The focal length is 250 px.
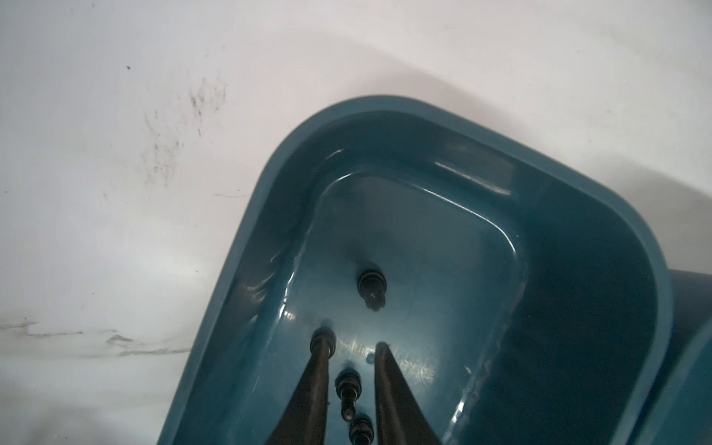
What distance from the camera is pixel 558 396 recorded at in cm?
11.7

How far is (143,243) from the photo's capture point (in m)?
0.16

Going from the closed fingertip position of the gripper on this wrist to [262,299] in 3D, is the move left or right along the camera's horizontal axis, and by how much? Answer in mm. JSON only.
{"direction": "left", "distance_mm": 48}

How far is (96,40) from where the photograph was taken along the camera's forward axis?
0.497 ft

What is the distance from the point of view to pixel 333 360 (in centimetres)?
16.0

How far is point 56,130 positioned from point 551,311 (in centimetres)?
30.6

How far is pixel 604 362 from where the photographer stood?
0.10m

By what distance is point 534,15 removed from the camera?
0.494 feet

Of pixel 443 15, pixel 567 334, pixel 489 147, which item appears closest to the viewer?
pixel 489 147

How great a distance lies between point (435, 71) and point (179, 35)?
0.516ft

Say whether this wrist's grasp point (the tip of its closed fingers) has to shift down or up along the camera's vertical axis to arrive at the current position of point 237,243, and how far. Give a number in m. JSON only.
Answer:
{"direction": "up", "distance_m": 0.041}

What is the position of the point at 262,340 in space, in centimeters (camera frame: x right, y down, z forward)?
(-5.5, 7.2, 15.3)

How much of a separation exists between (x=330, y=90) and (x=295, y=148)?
0.266ft

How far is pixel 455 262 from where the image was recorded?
15.4 cm

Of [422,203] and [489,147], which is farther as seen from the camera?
[422,203]

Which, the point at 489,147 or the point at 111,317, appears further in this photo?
the point at 111,317

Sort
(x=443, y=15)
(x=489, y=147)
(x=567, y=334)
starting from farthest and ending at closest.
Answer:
(x=443, y=15), (x=567, y=334), (x=489, y=147)

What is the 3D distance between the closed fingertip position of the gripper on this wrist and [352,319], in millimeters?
65

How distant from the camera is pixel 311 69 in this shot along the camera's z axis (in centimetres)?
15.2

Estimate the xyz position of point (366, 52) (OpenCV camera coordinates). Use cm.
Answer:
(0.8, -9.3, 15.2)

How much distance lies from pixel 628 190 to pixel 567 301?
0.09 meters

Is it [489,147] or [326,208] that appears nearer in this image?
[489,147]

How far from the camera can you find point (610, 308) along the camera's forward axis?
10.7cm

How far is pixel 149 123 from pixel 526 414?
262 mm

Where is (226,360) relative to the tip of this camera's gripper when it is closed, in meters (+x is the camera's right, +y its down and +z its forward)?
(-0.059, 0.013, 0.023)

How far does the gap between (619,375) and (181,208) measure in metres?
0.23

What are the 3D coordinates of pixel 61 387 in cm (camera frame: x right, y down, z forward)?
(-18.9, 10.4, 16.2)
